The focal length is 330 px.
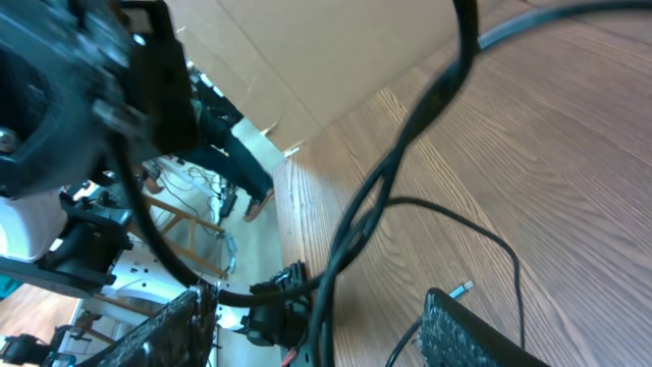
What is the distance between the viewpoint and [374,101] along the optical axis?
0.93m

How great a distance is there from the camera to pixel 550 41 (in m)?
0.69

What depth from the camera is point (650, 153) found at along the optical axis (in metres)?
0.47

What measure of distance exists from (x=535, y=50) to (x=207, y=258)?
234.5 cm

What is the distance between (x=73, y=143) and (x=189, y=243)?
2593 mm

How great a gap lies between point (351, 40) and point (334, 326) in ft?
2.24

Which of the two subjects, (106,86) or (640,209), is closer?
(106,86)

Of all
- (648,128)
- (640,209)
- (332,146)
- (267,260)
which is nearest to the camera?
(640,209)

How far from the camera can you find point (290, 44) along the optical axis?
828mm

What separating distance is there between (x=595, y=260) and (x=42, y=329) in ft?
6.11

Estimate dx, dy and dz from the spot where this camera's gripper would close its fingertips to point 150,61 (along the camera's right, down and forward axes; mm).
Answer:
(-76, -87, 49)

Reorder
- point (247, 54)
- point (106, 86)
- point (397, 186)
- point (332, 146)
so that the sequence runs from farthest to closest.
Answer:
point (332, 146) > point (247, 54) > point (397, 186) > point (106, 86)

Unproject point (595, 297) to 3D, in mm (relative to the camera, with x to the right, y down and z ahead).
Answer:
(340, 144, 409)

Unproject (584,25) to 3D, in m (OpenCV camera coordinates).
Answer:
(0.526, -0.314, 0.660)

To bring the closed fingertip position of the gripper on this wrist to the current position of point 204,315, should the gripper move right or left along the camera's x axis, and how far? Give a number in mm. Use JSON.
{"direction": "left", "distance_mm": 29}

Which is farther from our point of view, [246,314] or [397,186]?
[397,186]

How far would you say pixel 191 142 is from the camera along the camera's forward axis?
0.15m

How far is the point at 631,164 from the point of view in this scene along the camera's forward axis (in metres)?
0.47

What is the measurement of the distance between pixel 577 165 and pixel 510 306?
9.74 inches

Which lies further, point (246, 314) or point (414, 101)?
point (414, 101)

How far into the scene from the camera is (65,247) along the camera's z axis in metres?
0.39

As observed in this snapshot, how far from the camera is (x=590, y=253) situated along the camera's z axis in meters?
0.44

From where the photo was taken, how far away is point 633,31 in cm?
58.9

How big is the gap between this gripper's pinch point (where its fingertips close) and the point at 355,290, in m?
0.55

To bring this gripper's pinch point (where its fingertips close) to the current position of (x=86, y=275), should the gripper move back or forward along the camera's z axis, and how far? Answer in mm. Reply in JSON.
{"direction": "forward", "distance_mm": 296}

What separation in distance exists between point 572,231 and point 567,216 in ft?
0.08

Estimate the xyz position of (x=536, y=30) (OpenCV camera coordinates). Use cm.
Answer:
(47.4, -33.7, 72.7)
